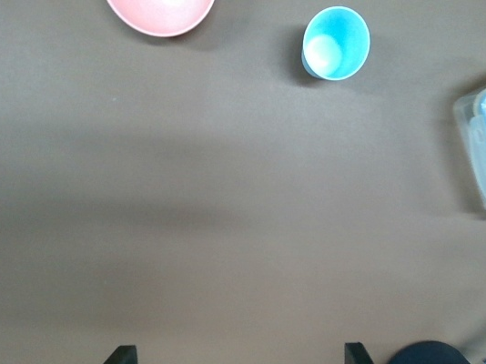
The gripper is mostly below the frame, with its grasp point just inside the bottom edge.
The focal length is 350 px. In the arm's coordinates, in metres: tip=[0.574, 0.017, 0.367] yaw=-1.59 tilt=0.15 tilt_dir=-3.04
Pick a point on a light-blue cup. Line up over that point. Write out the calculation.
Light-blue cup: at (338, 41)
Spot straight below the gripper: (251, 193)
Gap right in the image ≈ 0.119 m
Gap up in the image ≈ 0.204 m
Image right, in the arm's axes = (cos(yaw), sin(yaw)) = (cos(-1.59), sin(-1.59)) = (-0.019, -1.000)
Image up, in the arm's axes = (-sin(yaw), cos(yaw)) = (1.000, -0.019)
Move = gap right * image right + gap up * image up = 0.119 * (-0.019, -1.000) + 0.204 * (1.000, -0.019) = (0.202, -0.123) m
New position = tip + move = (0.574, 0.017) + (0.202, -0.123) = (0.776, -0.106) m
Distance to move = sqrt(0.202^2 + (-0.123)^2) = 0.237 m
Lined up before moving (within 0.02 m)? 0.237 >= 0.02, so no
